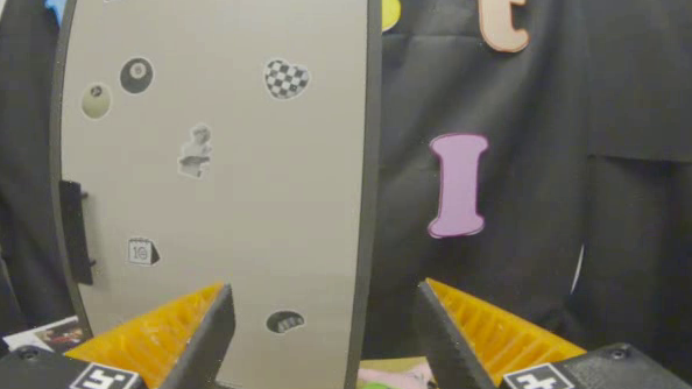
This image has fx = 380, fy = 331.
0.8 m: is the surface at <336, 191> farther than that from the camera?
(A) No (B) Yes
(A)
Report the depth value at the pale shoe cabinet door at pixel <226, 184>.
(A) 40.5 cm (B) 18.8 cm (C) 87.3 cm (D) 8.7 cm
(A)
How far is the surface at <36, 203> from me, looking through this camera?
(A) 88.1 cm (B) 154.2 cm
(A)
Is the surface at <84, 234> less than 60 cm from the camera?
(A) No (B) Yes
(B)
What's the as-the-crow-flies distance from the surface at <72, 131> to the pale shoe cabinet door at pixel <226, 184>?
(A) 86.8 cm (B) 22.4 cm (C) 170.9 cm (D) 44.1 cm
(B)
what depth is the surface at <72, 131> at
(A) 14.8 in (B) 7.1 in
(A)
